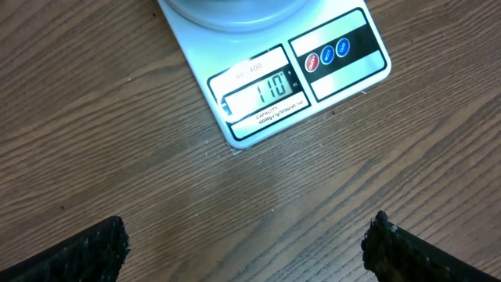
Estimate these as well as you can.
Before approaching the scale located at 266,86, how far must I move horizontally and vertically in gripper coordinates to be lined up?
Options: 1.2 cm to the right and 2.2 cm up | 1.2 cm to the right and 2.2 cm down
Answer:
1.2 cm to the right and 2.2 cm up
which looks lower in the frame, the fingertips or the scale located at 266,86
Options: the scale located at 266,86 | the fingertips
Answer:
the fingertips
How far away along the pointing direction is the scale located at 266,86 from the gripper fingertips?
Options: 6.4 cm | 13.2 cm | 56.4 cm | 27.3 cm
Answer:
13.2 cm
